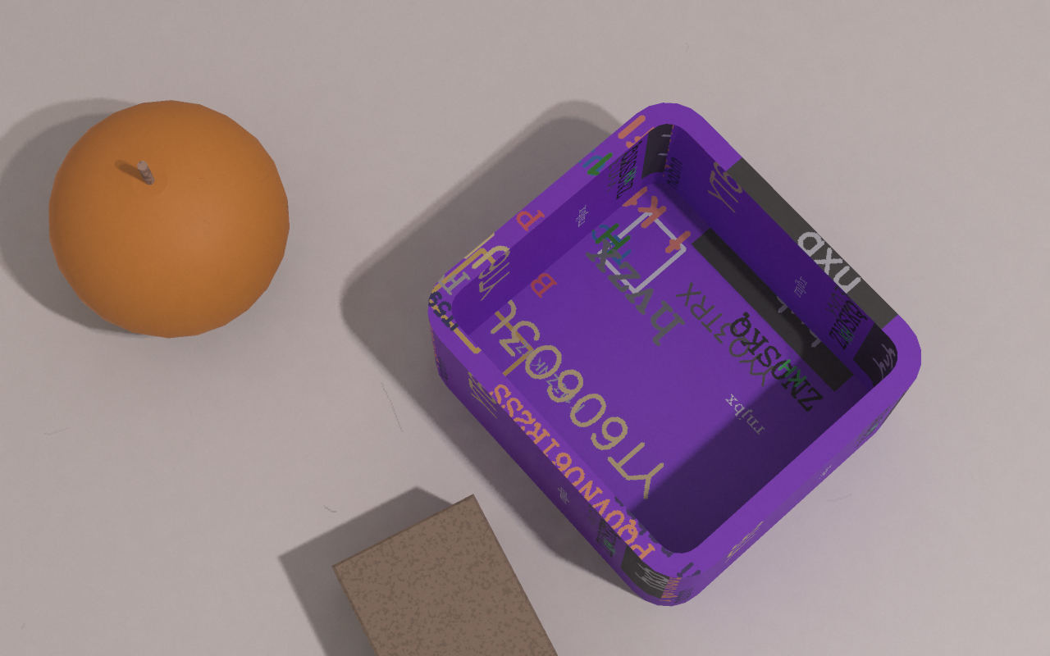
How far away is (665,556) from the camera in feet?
1.56

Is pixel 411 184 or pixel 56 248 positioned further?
pixel 411 184

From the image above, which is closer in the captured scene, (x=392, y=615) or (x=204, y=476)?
(x=392, y=615)

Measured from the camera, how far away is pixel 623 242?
0.55 metres

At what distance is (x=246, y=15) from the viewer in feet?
1.87

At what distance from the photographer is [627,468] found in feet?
1.73

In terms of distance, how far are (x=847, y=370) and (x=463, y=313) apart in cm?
10.8

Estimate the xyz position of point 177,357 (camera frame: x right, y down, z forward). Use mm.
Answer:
(-97, 8, 539)

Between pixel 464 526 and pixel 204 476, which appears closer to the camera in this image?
pixel 464 526

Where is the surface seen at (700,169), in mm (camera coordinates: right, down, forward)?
(47, -43, 520)

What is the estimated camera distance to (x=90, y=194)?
0.49 m

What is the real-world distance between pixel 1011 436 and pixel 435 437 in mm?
159

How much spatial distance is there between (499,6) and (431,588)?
180mm

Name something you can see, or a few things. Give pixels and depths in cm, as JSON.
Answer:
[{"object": "tray", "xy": [668, 351], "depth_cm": 53.6}]

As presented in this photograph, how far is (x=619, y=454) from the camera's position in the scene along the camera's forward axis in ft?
1.73

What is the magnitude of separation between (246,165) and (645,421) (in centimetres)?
12.8

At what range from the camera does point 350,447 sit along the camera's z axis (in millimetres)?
532

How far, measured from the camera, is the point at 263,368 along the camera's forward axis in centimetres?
53.8
